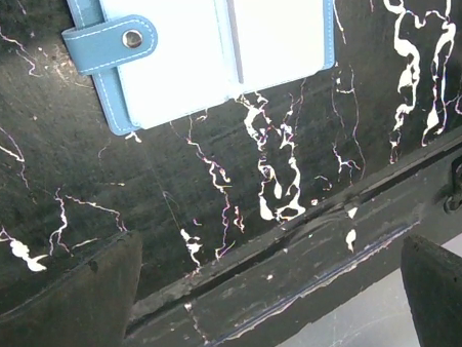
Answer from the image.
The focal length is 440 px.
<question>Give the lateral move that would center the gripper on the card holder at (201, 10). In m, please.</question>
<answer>0.039 metres left.</answer>
